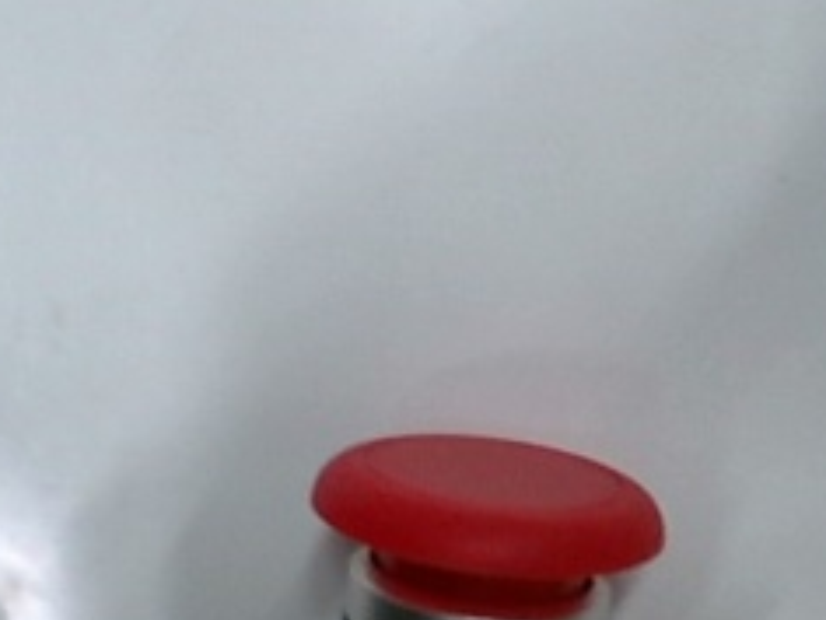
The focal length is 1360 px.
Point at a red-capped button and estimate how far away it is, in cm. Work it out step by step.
Position in the image: (491, 527)
Opposite edges: (313, 496), (654, 553)
Size in pixels = sqrt((654 - 313)^2 + (553 - 496)^2) = 346 px
Actual size ≈ 5.4 cm
Depth = focal length * actual size / size in pixels = 1360 * 5.4 / 346 = 21.2 cm
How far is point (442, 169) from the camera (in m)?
0.25
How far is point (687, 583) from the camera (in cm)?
25.5
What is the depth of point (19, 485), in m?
0.26
